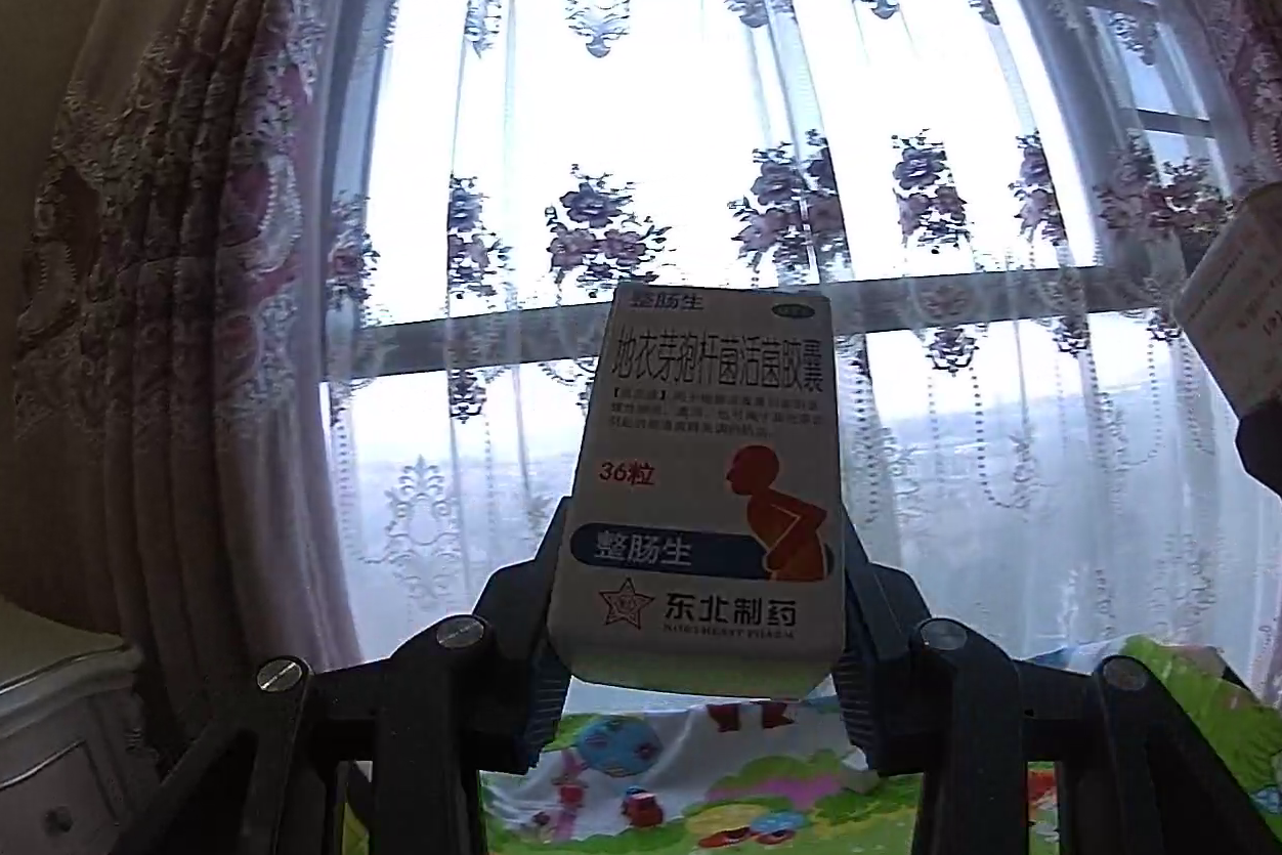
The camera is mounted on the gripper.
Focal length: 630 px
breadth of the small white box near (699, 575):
3.9 centimeters
